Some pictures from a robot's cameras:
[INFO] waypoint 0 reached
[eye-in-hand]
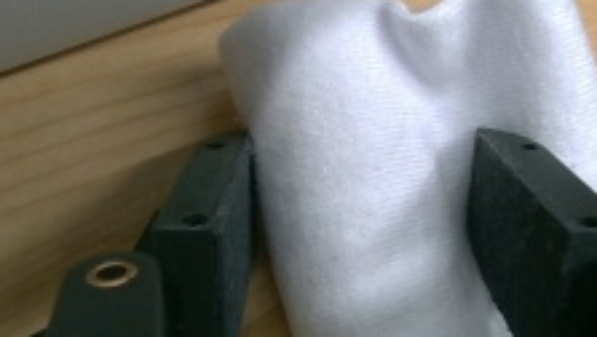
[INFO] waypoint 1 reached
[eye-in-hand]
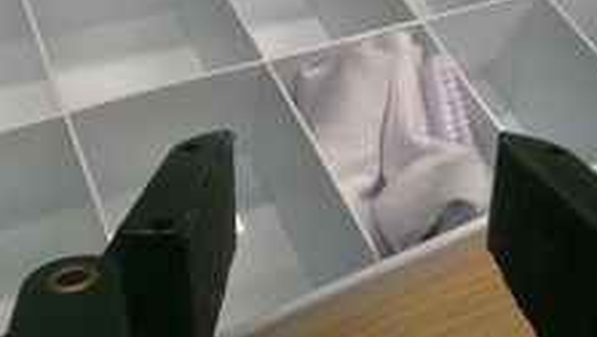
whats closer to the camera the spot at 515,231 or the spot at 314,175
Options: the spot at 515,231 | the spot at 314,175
the spot at 515,231
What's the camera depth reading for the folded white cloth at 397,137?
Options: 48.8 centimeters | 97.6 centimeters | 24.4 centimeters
24.4 centimeters
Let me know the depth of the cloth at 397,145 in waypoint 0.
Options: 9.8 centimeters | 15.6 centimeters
9.8 centimeters
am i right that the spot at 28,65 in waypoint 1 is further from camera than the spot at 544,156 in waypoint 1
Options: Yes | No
Yes
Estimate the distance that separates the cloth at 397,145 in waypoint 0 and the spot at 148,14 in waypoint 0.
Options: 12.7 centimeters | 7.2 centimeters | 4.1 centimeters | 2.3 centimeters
7.2 centimeters
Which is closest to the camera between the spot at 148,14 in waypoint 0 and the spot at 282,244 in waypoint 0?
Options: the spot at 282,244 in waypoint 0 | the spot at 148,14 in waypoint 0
the spot at 282,244 in waypoint 0
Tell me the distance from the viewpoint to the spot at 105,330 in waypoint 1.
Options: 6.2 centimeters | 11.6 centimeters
6.2 centimeters
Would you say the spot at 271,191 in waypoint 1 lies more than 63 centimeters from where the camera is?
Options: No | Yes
No
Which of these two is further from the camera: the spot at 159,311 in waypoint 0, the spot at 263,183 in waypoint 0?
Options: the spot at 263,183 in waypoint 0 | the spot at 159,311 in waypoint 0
the spot at 263,183 in waypoint 0
